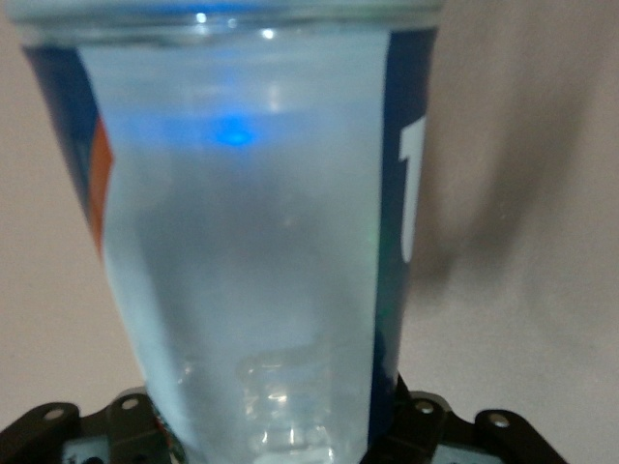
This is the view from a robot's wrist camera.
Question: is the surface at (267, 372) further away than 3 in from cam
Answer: Yes.

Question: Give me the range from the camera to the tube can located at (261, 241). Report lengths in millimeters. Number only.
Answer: 108

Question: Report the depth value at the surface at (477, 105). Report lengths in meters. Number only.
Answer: 0.11

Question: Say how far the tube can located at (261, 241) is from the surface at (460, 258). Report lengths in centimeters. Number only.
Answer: 7

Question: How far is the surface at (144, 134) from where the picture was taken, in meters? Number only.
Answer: 0.11

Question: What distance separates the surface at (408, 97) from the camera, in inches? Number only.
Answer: 4

